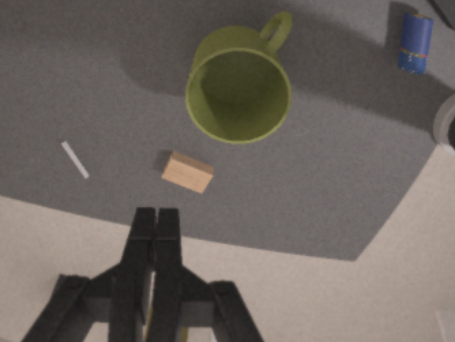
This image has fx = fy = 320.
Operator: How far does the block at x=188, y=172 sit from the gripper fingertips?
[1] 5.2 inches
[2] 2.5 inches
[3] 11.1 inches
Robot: 3
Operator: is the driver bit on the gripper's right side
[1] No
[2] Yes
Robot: 1
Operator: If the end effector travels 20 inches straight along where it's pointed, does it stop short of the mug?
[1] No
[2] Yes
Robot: 1
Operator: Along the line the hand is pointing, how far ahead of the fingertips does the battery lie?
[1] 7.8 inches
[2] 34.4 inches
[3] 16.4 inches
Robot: 1
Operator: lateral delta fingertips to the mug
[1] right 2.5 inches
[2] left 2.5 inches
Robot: 1
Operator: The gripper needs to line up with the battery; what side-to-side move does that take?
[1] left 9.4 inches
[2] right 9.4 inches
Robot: 2
